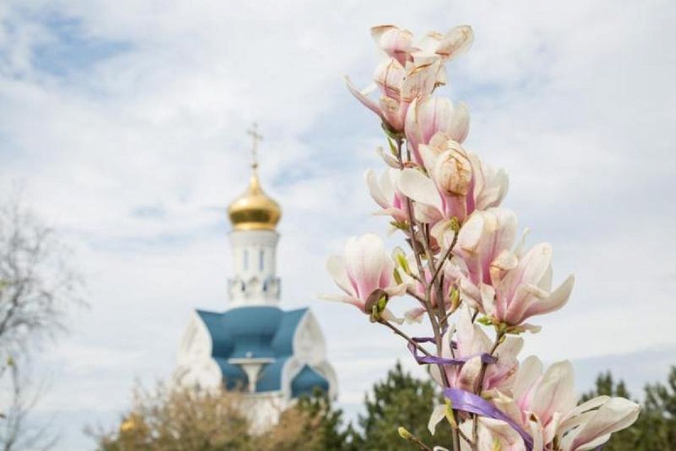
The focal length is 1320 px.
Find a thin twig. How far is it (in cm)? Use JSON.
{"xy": [405, 336], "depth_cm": 120.6}
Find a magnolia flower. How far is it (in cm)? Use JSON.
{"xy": [409, 71], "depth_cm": 121.7}
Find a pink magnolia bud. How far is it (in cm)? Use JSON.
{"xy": [364, 271], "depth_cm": 121.0}
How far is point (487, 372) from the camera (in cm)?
119.7
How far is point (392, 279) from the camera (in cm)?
121.2
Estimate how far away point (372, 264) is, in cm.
120.9
